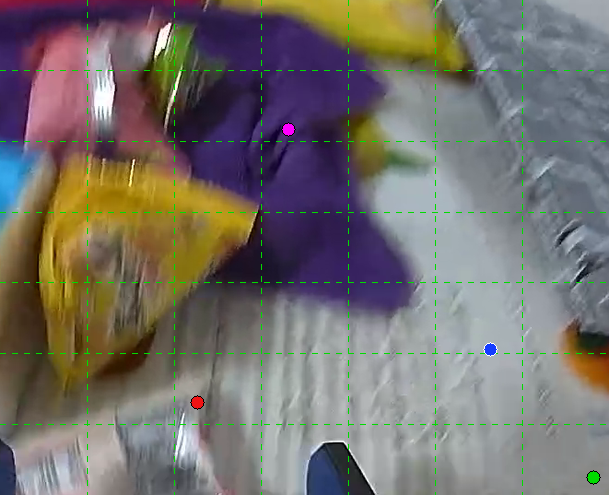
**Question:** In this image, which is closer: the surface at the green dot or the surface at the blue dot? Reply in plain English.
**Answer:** Closer: the surface at the green dot

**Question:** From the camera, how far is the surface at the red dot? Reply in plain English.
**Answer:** 17.8 centimeters, roughly.

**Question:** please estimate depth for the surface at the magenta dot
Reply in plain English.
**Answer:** It's about 23.5 centimeters away.

